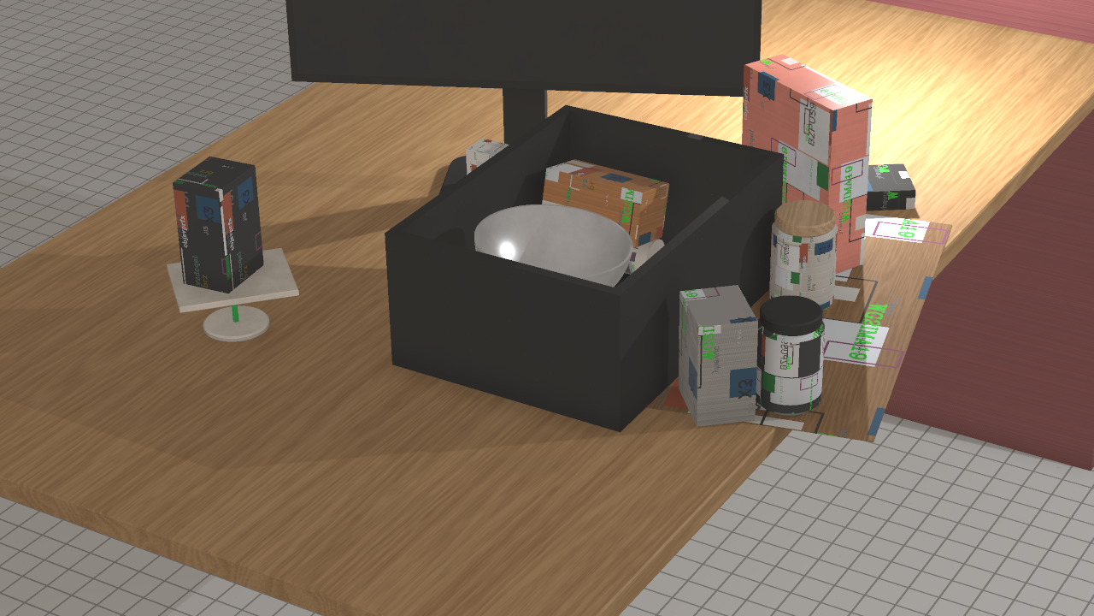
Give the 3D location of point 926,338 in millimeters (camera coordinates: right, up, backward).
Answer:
(637, -51, -3788)

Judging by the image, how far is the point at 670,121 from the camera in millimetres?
3180

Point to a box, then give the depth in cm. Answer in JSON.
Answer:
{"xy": [610, 197], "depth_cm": 270.1}

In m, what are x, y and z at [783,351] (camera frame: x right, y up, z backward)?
(0.256, -0.047, -2.442)

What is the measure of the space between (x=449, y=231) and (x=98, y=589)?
46.12 inches

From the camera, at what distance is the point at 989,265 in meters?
3.664

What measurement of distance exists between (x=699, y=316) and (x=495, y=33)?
2.036 feet

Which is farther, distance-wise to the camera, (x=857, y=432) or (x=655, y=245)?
(x=655, y=245)

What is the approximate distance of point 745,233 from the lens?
263.6 cm

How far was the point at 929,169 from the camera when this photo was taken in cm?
303.0

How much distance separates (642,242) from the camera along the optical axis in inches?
106.78

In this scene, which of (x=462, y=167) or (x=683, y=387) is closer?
(x=683, y=387)

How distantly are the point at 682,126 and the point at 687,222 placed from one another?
1.361 feet

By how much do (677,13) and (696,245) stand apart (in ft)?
1.433

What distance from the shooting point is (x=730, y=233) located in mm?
2597

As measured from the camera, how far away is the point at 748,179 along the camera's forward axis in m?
2.621

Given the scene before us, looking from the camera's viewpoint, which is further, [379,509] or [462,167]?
[462,167]

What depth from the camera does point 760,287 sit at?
271.4 centimetres
